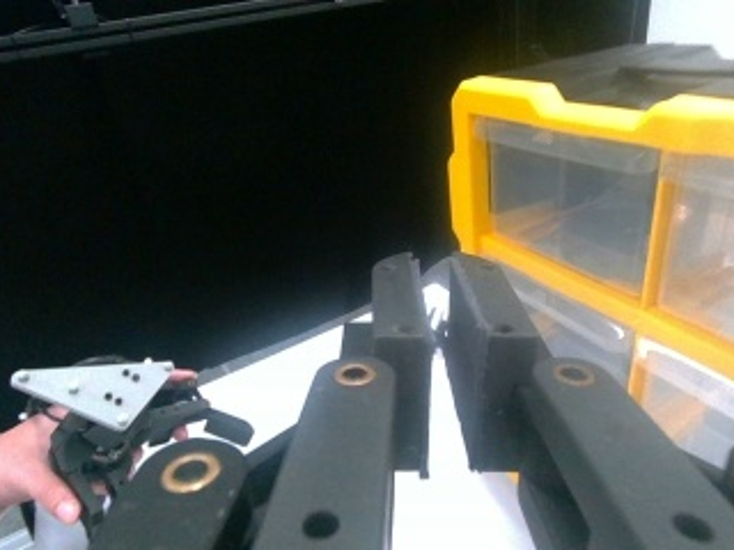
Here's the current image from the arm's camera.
Can you tell how far pixel (345, 402) is from the camera? Tell me briefly. -> 0.066 m from the camera.
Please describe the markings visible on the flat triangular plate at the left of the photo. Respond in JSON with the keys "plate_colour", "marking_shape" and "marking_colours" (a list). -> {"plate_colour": "silver-grey", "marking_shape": "small round dots", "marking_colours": ["black", "white"]}
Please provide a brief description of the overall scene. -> The dark jaws of a gripper extend forward over a white surface, against a largely black background. To the right stands a storage unit with a yellow frame and transparent drawers. On the left, a person's hand is holding a dark device topped with a flat, silver-grey triangular plate.
If I'm looking through this camera, how far away is the cabinet located at (590, 127)? Tell me briefly. -> I'd say 0.220 m.
